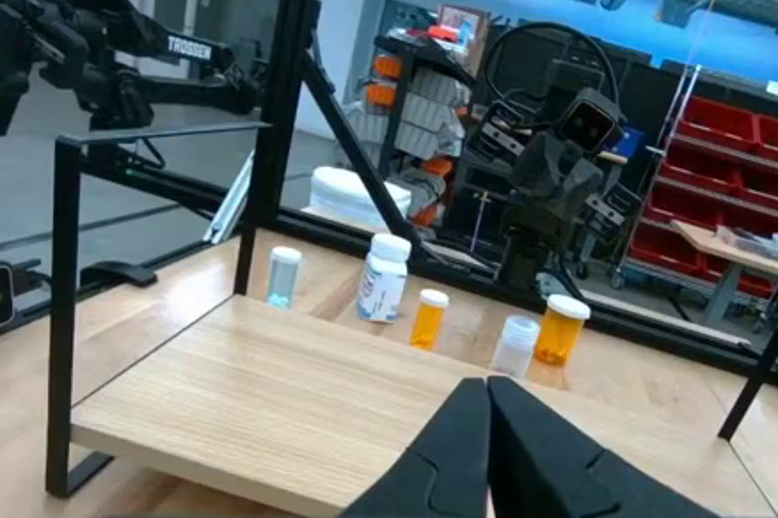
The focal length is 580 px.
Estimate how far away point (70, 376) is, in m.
0.263
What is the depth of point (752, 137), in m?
4.261
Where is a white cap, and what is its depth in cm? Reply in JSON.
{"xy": [572, 307], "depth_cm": 59.6}
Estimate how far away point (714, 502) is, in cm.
35.6
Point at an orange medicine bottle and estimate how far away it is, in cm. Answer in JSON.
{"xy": [434, 298], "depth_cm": 52.4}
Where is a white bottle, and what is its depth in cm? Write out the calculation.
Pixel: (386, 270)
Opposite edges: (375, 319), (392, 235)
Apparent size = √((392 - 375)² + (319 - 235)²) = 86 px
Real size ≈ 8.7 cm
Depth = focal length · real size / apparent size = 580 · 8.7 / 86 = 58.7 cm
